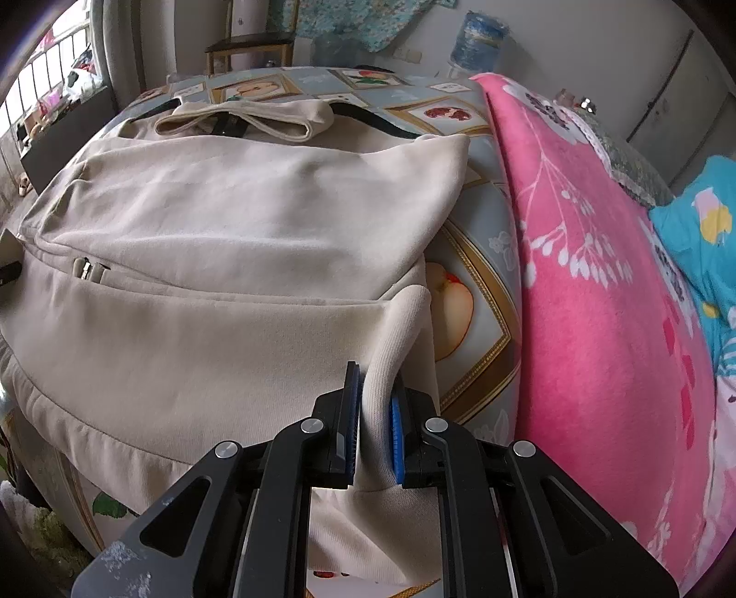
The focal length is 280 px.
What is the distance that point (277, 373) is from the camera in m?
0.123

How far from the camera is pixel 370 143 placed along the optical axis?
0.249 meters

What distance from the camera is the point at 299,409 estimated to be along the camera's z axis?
0.121 m

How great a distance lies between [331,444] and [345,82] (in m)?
0.491

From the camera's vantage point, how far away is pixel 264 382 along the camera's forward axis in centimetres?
12.0

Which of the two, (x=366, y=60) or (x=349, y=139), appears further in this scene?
(x=366, y=60)

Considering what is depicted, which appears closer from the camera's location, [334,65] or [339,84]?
[339,84]

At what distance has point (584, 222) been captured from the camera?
229 millimetres

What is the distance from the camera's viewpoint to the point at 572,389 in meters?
0.152

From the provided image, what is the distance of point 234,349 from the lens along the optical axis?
12.0 cm

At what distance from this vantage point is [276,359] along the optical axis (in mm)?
124

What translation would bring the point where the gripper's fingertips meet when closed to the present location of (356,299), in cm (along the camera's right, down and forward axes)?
(-1.1, -3.8, 1.3)

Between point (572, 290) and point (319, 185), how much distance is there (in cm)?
21.1

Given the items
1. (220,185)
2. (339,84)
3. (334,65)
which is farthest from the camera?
(334,65)

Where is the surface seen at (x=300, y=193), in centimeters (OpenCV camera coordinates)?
(-5.2, -7.4, 18.0)

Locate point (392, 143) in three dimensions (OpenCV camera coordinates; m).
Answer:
(0.016, -0.156, 0.249)

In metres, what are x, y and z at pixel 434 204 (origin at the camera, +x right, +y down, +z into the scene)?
(0.040, -0.066, 0.181)

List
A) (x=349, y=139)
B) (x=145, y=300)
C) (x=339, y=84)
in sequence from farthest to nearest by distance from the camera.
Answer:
1. (x=339, y=84)
2. (x=349, y=139)
3. (x=145, y=300)

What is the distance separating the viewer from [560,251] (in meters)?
0.206

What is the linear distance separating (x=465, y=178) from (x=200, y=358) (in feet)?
0.773

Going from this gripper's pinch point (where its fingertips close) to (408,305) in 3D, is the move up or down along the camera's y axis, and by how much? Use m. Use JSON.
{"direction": "up", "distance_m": 0.035}

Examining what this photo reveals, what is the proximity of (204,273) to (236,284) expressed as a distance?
0.021 m

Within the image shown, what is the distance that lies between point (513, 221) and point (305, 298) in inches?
7.38

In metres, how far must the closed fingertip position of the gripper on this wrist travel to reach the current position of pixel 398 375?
0.024

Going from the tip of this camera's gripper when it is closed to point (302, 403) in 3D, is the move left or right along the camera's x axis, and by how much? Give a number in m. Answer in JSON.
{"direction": "left", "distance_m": 0.035}

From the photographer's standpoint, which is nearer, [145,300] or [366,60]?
[145,300]

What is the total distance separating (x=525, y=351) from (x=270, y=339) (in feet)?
0.544
